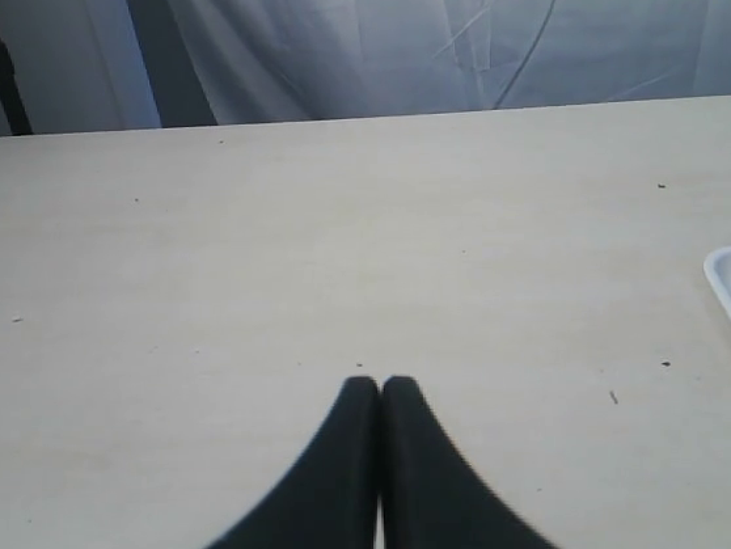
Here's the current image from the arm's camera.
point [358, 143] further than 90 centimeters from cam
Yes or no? No.
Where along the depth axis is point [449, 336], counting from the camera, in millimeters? Roughly 388 millimeters.
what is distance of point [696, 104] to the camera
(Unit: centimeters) Roughly 64.0 centimeters.
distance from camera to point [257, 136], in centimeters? Roughly 65.2 centimeters.
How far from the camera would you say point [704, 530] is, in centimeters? Roughly 27.9 centimeters.
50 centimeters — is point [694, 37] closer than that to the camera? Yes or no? No.
